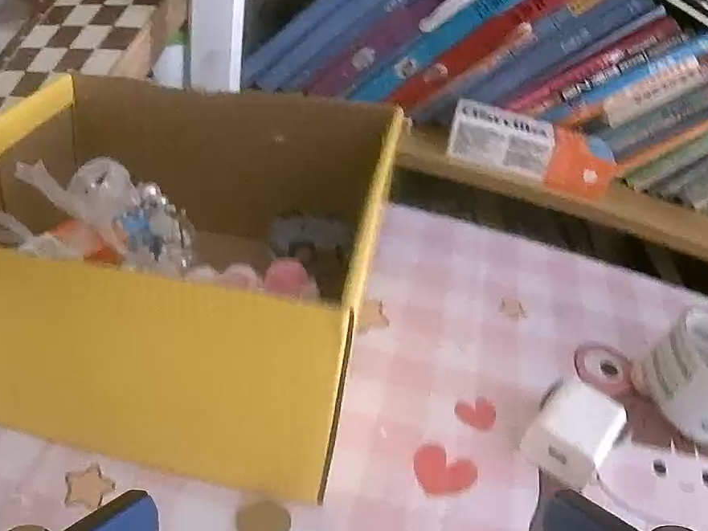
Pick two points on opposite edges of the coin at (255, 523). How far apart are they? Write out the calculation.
Actual size ~ 2.6 cm
Endpoints: (235, 523), (291, 523)
Size in the image = 291 - 235 = 56 px
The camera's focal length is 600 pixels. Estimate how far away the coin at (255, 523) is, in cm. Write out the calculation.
Depth = focal length * actual size / size in the image = 600 * 2.6 / 56 = 27.9 cm
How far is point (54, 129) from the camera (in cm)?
36.1
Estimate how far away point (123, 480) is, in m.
0.271
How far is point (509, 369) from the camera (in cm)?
36.6
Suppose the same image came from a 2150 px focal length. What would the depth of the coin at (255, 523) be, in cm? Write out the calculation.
Depth = focal length * actual size / size in the image = 2150 * 2.6 / 56 = 99.8 cm
